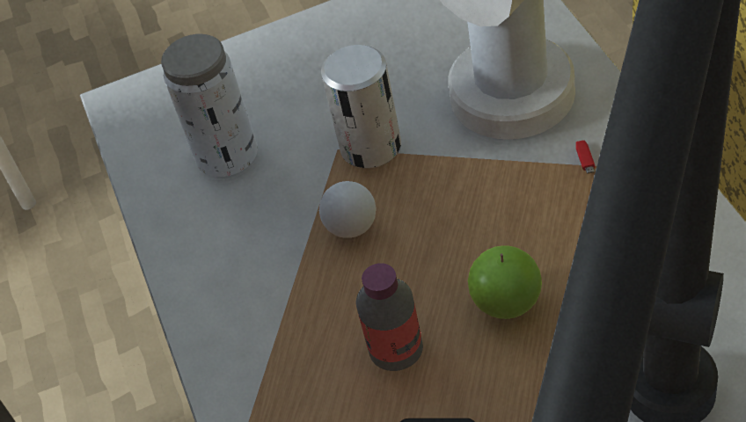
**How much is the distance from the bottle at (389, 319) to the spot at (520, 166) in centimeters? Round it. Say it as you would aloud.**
twenty-eight centimetres

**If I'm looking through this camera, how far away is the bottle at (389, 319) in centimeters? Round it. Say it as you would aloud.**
one hundred eight centimetres

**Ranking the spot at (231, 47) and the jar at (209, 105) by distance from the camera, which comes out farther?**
the spot at (231, 47)

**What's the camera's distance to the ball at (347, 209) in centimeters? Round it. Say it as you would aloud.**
one hundred twenty-one centimetres

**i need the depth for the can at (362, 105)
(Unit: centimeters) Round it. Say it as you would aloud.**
one hundred twenty-four centimetres

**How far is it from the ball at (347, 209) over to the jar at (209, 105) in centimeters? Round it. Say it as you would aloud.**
eighteen centimetres

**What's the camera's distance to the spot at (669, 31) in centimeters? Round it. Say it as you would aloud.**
sixty-seven centimetres

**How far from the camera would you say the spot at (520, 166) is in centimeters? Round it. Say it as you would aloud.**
one hundred twenty-eight centimetres

